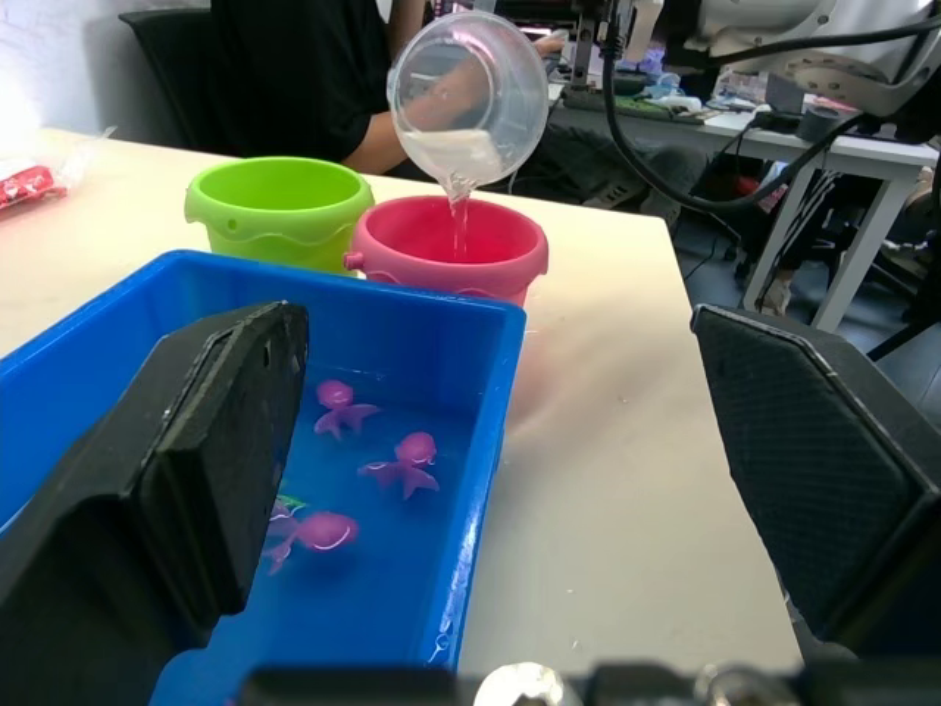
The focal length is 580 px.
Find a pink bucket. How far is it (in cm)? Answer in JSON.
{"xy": [403, 239], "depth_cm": 37.0}
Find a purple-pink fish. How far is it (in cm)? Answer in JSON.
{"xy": [334, 396], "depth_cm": 31.1}
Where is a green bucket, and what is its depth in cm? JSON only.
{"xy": [283, 221], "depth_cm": 33.0}
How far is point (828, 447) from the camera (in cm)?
6.5
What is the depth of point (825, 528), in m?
0.066
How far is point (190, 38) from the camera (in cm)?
84.2
